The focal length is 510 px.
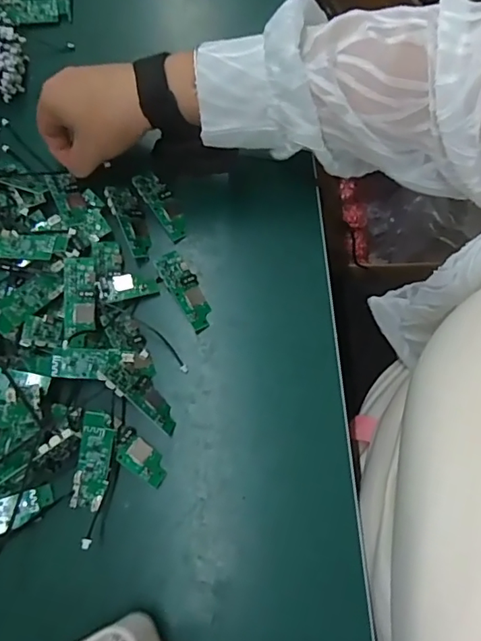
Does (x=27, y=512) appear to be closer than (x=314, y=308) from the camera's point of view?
Yes

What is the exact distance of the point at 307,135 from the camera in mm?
367

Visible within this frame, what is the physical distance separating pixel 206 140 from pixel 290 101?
0.236 feet

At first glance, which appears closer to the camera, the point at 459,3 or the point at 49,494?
the point at 459,3

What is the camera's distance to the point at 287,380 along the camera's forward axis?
415mm

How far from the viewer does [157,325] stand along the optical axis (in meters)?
0.421

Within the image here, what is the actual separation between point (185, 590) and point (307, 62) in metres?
0.375

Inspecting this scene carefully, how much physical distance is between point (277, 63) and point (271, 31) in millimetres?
25

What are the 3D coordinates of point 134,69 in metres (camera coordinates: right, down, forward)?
(-0.075, -0.179, 0.360)

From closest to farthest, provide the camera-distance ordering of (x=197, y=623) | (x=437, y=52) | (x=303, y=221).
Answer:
(x=437, y=52), (x=197, y=623), (x=303, y=221)

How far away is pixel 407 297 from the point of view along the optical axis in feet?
1.846

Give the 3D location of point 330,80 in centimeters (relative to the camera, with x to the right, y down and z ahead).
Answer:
(6.1, -16.3, 34.1)

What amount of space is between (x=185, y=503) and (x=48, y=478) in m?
0.104

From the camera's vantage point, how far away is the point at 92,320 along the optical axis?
1.322ft

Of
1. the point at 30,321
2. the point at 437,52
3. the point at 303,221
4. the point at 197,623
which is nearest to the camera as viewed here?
the point at 437,52

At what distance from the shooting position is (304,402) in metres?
0.410

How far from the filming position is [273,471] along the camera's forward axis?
0.392 m

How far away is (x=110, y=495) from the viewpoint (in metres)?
0.389

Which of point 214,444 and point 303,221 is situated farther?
point 303,221

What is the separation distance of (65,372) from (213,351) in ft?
0.372

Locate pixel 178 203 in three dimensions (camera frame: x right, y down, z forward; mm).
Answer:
(-54, -105, 453)

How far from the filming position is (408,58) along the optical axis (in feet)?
1.090

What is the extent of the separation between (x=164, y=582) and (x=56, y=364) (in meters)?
0.174
